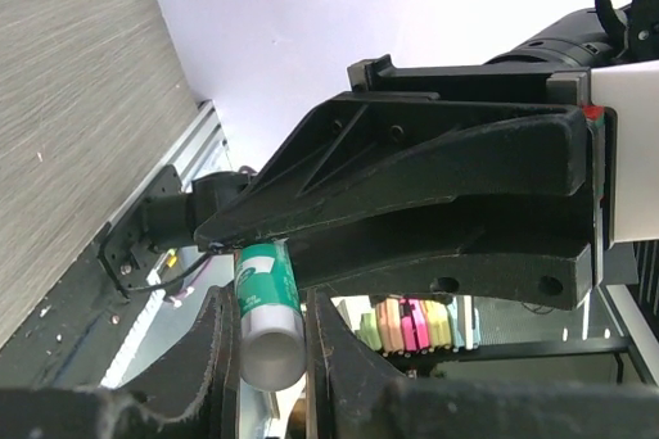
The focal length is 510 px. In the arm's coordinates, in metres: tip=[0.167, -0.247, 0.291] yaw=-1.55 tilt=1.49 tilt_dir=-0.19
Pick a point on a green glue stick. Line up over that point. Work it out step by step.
Green glue stick: pixel (274, 349)
Going straight down, the gripper lands at: (273, 292)
Gap right in the image ≈ -0.013 m
Gap up in the image ≈ -0.021 m
Image right, in the arm's axes = (cos(yaw), sin(yaw)) = (cos(-1.55), sin(-1.55)) = (0.021, -1.000)
Image up, in the arm's axes = (-sin(yaw), cos(yaw)) = (1.000, 0.021)
Move = gap right * image right + gap up * image up = -0.013 * (0.021, -1.000) + (-0.021) * (1.000, 0.021) = (-0.021, 0.013) m
Target = tip + move = (0.167, -0.247) + (-0.021, 0.013) = (0.146, -0.234) m
Distance to move = sqrt((-0.021)^2 + 0.013^2) = 0.025 m
Lined up already (within 0.02 m)? 0.025 >= 0.02, so no
